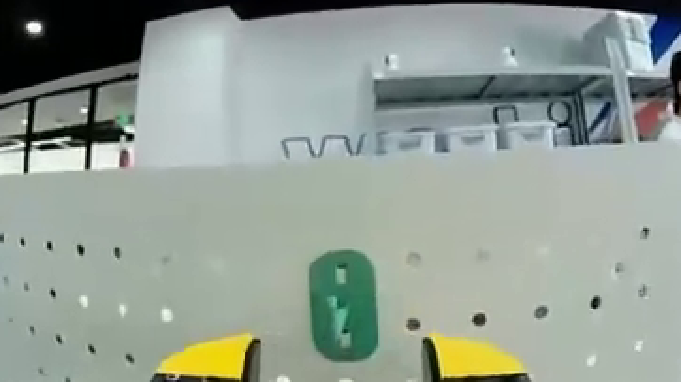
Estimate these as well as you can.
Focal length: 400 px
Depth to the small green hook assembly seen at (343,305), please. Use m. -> Roughly 0.143 m
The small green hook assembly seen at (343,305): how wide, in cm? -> Roughly 2.6 cm
